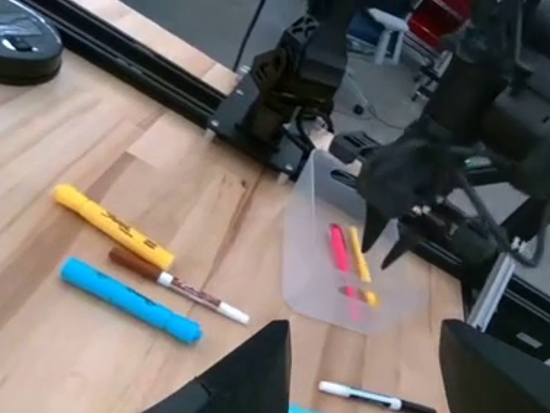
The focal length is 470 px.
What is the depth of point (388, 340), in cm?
54.0
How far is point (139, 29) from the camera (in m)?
0.666
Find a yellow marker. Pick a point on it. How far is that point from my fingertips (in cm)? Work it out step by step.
Where the fingertips would meet: pixel (370, 345), depth ≈ 11.0 cm
Yellow marker: pixel (70, 199), depth ≈ 41.6 cm
Ahead = object depth − fingertip depth = 41.6 − 11.0 = 30.6 cm
Right of the fingertips ≈ -23.7 cm
Down from the fingertips ≈ -7.5 cm
Total distance = √(ahead² + right² + down²) = √(30.6² + (-23.7)² + (-7.5)²) = 39.4 cm
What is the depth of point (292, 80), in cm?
54.2
